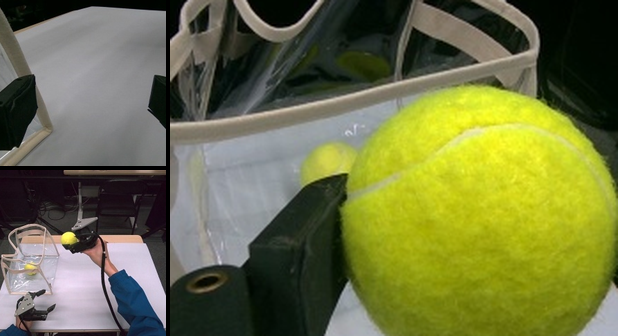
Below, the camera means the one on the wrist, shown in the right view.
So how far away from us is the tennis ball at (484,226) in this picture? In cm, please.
Roughly 6.9 cm from the viewpoint.
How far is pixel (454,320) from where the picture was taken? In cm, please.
I'd say 7.3 cm.
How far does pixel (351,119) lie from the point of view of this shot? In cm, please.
50.0 cm from the camera.
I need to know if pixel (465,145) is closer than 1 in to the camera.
no
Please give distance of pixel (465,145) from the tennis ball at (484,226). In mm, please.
Roughly 16 mm in a straight line.
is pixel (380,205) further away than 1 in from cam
yes
